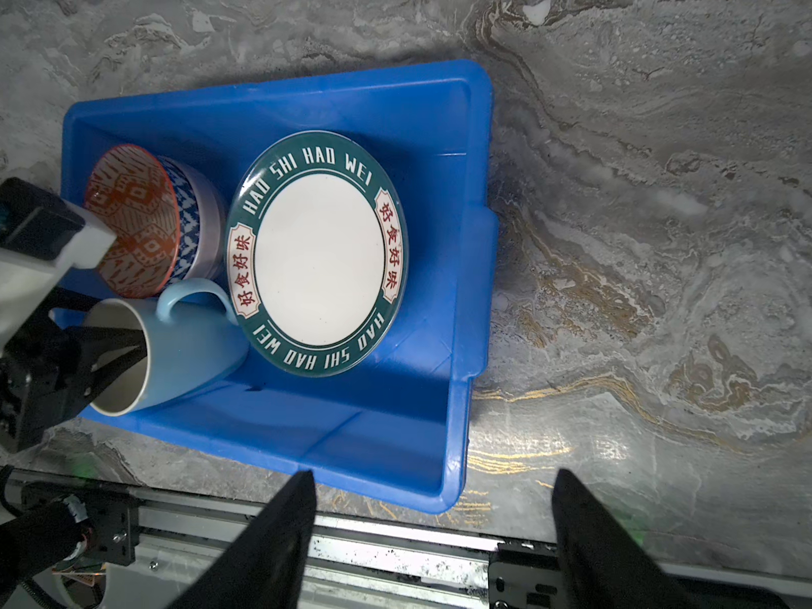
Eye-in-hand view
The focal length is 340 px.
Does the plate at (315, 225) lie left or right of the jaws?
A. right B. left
B.
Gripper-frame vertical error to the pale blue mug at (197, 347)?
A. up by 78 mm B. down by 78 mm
B.
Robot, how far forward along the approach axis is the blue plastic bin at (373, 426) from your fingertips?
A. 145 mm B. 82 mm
A.
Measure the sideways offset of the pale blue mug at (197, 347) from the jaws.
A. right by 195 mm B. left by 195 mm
B.
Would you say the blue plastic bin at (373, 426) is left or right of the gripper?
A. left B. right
A.
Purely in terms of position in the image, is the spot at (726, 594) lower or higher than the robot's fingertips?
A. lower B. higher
A.
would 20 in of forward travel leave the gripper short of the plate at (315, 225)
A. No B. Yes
A.
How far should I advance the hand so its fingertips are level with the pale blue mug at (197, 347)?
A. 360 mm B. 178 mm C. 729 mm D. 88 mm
B.
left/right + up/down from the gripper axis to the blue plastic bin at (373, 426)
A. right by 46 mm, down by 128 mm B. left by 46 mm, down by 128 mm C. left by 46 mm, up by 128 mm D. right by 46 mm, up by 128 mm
B.
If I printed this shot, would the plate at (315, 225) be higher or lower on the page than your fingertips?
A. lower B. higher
B.
